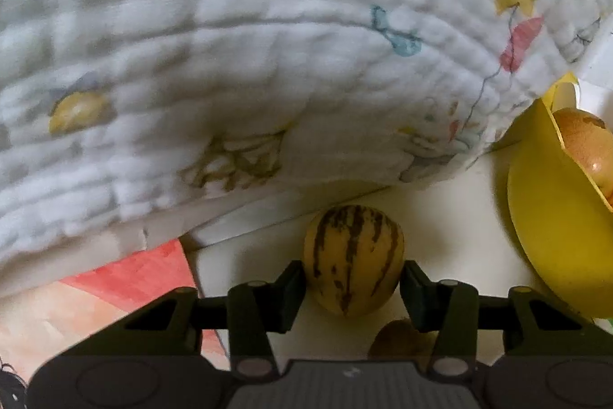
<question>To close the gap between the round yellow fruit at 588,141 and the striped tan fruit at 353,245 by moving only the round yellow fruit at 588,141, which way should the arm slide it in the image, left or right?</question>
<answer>Left.</answer>
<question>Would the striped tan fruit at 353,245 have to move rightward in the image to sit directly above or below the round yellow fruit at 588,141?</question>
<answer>Yes.</answer>
